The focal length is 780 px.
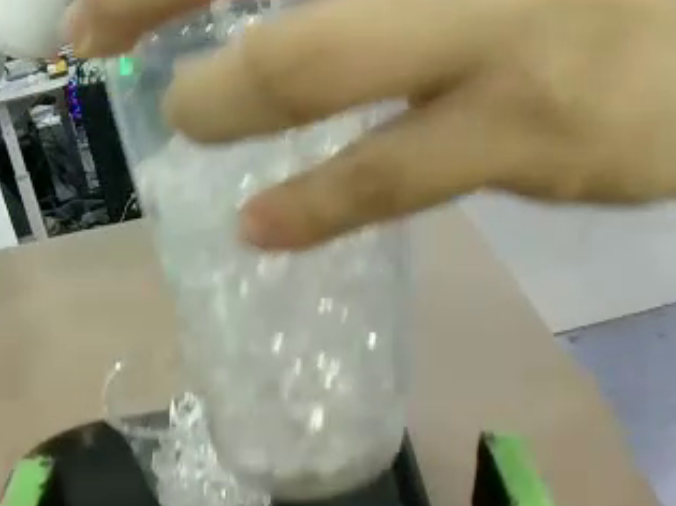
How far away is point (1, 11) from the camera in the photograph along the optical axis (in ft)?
2.165

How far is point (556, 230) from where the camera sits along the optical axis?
2757 millimetres

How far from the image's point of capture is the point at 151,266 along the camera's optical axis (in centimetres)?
77.9

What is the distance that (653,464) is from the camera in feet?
5.399

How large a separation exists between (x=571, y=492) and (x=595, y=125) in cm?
32.2

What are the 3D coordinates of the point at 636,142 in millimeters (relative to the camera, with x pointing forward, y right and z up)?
(133, 54, 19)

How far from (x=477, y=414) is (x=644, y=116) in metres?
0.372

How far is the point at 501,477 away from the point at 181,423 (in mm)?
265

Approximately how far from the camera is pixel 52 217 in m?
3.255

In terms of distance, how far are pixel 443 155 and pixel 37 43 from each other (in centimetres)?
64.7

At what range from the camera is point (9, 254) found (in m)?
0.889

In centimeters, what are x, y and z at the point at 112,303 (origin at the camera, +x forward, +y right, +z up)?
(71.6, -21.1, -4.9)

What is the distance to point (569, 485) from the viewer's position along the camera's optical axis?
406mm

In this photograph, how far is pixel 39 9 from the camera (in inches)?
25.98

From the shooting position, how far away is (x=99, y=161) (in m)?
3.086

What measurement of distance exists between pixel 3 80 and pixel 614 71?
3.201m

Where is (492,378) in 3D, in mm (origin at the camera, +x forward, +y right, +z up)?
(513, 105, -83)
